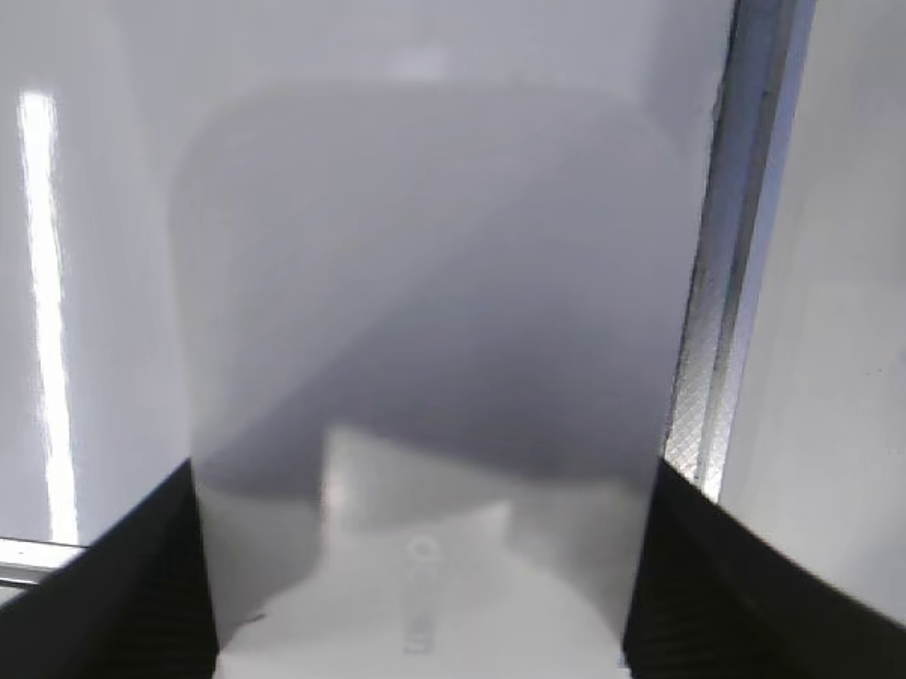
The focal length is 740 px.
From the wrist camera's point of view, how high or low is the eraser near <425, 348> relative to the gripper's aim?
Up by 3.0 centimetres.
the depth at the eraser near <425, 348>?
~10.0 centimetres.
